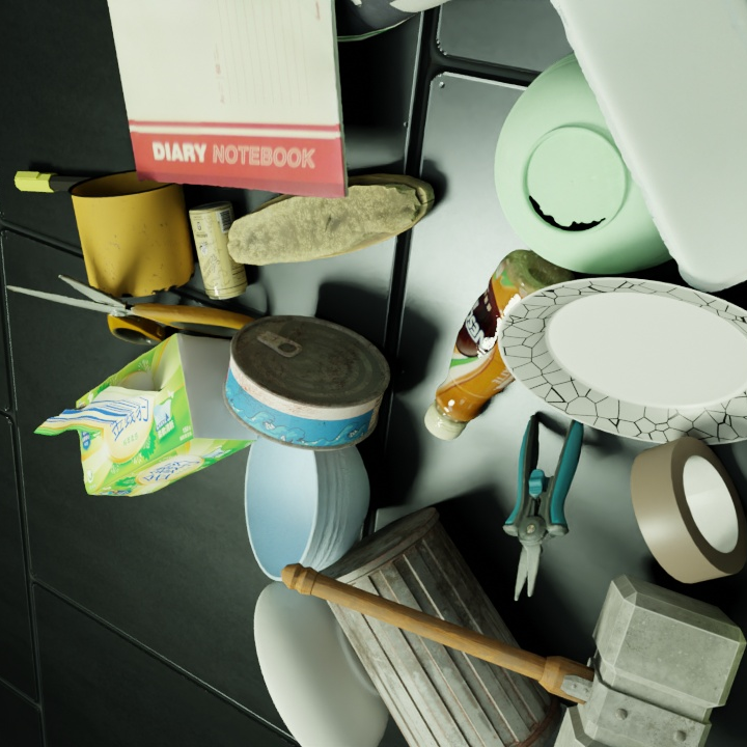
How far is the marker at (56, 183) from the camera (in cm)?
93.8
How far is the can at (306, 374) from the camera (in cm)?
77.1
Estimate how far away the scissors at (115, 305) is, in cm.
84.2
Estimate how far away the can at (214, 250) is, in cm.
83.8
